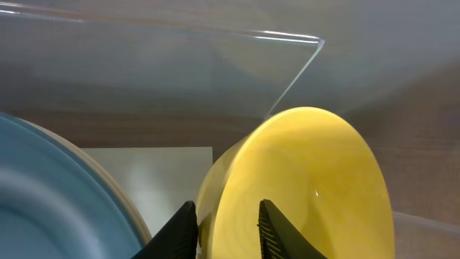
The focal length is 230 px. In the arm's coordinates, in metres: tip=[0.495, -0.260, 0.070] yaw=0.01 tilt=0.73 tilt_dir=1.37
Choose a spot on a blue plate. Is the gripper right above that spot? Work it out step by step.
Blue plate: at (66, 221)
Where the gripper would land: (209, 203)
Error right in the picture ~ -0.076 m
Error up in the picture ~ -0.007 m
Picture right, in the arm's axes = (cos(yaw), sin(yaw)) = (cos(0.01), sin(0.01)) = (1.000, 0.010)
Picture up, in the arm's axes = (-sin(yaw), cos(yaw)) = (-0.010, 1.000)
Move = error right * picture right + error up * picture up = -0.076 * (1.000, 0.010) + (-0.007) * (-0.010, 1.000) = (-0.076, -0.008) m
Goal = tip + move = (0.495, -0.260) + (-0.076, -0.008) = (0.419, -0.268) m
Length of the move = sqrt((-0.076)**2 + (-0.008)**2) = 0.076 m
Lined up (within 0.02 m)? 0.076 >= 0.02, so no
